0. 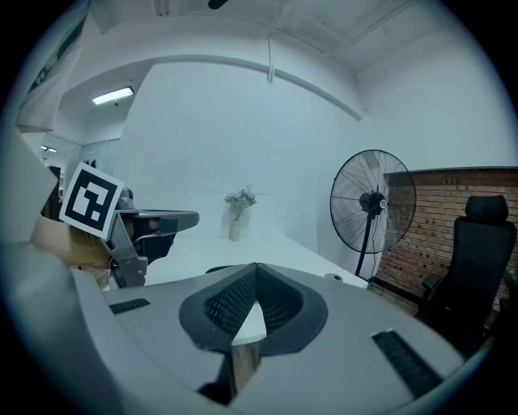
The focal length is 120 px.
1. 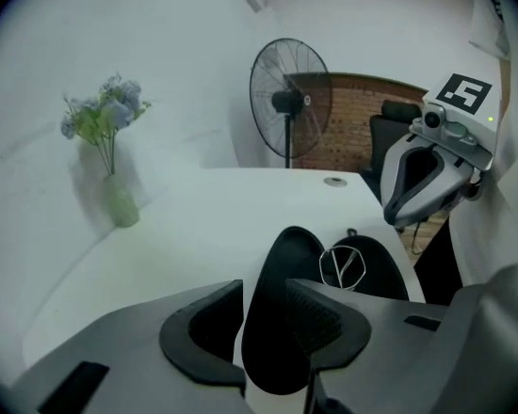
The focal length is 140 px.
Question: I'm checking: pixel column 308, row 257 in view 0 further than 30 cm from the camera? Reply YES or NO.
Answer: YES

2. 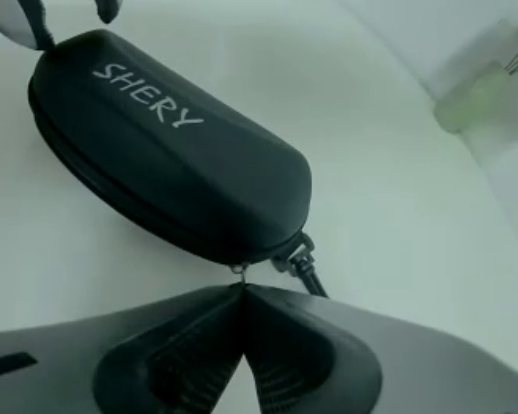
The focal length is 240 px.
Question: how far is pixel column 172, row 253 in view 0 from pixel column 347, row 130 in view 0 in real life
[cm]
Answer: 175.9 cm

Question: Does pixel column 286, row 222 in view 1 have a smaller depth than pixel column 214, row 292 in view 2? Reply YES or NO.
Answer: NO

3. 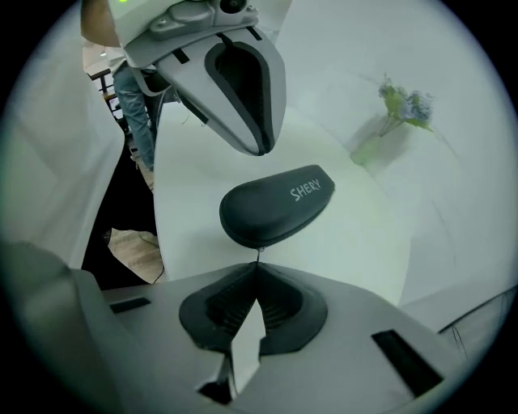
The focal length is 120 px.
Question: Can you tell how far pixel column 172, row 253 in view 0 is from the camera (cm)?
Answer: 45.5 cm

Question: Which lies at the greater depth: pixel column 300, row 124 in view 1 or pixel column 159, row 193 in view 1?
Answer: pixel column 300, row 124 in view 1

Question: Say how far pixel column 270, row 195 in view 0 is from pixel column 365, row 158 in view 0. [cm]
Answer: 75.6 cm

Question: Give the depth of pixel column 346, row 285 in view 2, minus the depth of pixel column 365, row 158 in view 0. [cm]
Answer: -54.1 cm

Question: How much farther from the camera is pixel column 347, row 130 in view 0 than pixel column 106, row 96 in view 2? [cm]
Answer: 92.7 cm

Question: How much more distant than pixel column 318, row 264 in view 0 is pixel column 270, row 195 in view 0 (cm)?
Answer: 35.5 cm

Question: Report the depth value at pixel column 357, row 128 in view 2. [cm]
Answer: 22.2 cm

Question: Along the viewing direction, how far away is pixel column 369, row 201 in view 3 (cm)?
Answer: 25.9 cm

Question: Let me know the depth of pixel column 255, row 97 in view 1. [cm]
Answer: 60.7 cm

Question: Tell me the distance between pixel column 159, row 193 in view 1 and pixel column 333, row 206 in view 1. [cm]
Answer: 48.3 cm

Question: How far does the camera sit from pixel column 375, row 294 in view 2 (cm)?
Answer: 15.4 cm

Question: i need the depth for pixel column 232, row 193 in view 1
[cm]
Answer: 35.4 cm

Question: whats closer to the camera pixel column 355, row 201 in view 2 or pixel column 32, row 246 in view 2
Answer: pixel column 32, row 246 in view 2

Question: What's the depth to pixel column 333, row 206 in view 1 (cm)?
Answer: 27.3 cm

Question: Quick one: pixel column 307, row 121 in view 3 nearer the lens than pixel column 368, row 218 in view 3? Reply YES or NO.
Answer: NO

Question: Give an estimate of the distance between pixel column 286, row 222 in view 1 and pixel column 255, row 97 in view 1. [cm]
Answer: 67.7 cm

